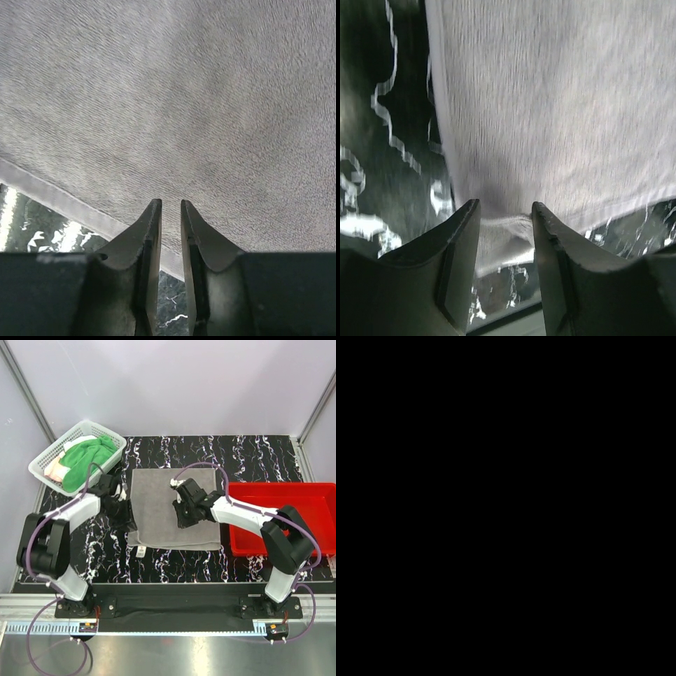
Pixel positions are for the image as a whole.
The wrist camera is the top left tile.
- Distance of the spot at pixel (26, 140) from the lens?
- about 21.0 cm
- Distance of the grey cloth located at (192, 91) from the lens?
- about 16.9 cm
- Distance of the spot at pixel (140, 109) from the lens?
- about 18.1 cm
- Distance of the spot at pixel (113, 161) from the lens?
- about 19.8 cm
- Distance of the spot at pixel (242, 83) from the lens?
- about 16.1 cm
- Distance of the spot at pixel (314, 108) from the lens?
- about 15.6 cm
